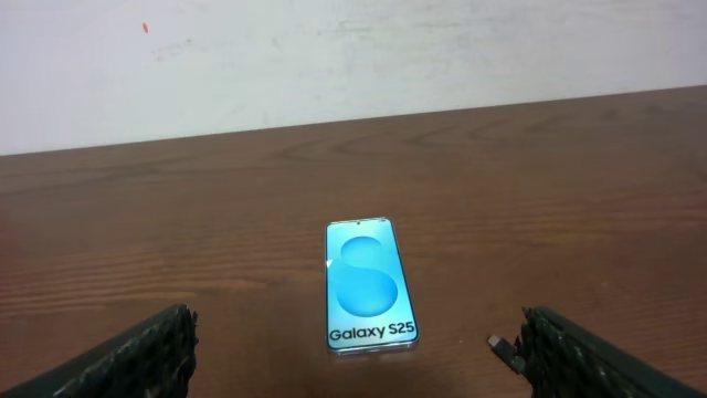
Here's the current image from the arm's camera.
How much more must the gripper move forward for its fingers to be level with the phone @ (371, 322)? I need it in m. Return JSON.

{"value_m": 0.135}

Operator check: the phone @ (371, 322) left or right of TCP? Return JSON.

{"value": "right"}

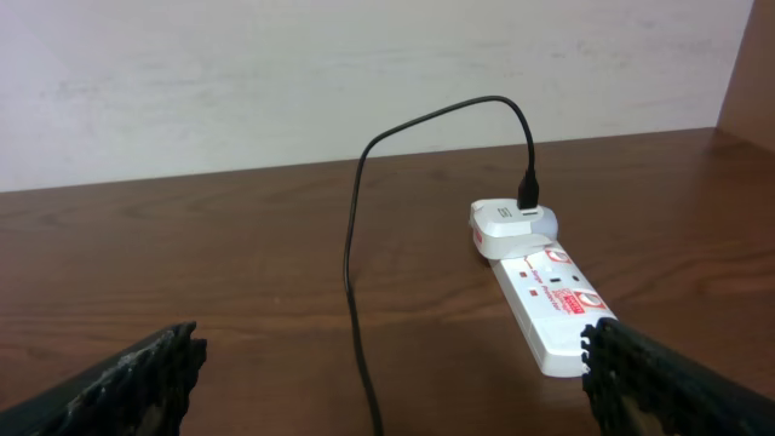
How much more must the gripper move forward for its fingers to be level with the white adapter @ (555, 302)? I need it in m. Return JSON.

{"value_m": 0.165}

Operator check: the white adapter @ (555, 302) left or right of TCP? Return JSON.

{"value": "right"}

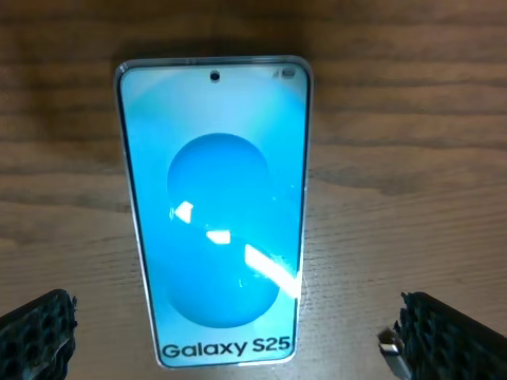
How much more must the gripper move forward for its fingers to be level with the phone @ (216, 111)? I need it in m. Return JSON.

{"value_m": 0.054}

